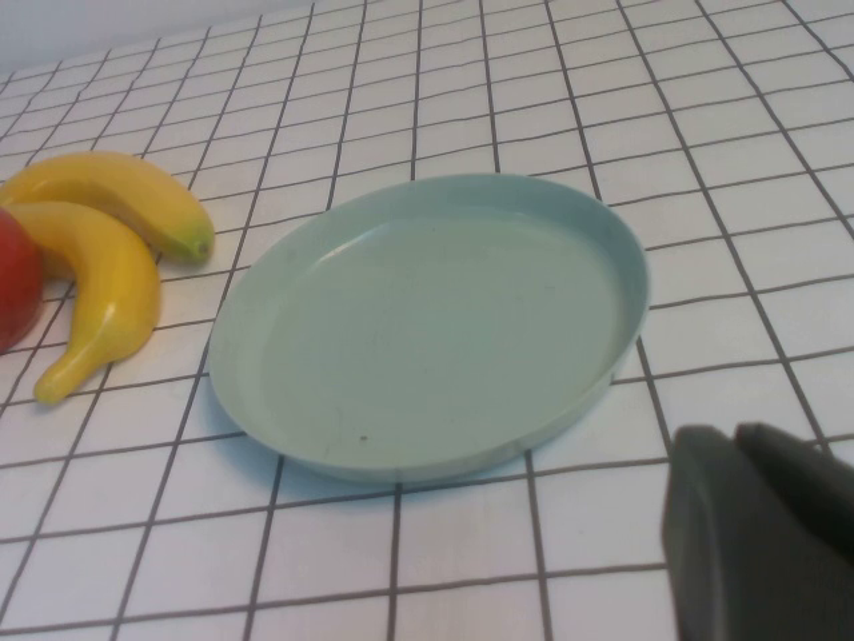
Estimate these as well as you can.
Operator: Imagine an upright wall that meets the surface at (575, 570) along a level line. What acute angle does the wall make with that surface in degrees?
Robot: about 90 degrees
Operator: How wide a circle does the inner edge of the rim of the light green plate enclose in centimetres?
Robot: about 17.6cm
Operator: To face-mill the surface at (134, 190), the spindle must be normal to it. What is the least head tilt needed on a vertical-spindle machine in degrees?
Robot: about 12 degrees
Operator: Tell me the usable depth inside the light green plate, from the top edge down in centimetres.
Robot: about 1.4cm
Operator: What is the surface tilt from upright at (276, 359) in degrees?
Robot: about 89 degrees
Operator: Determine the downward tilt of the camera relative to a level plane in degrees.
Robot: about 39 degrees
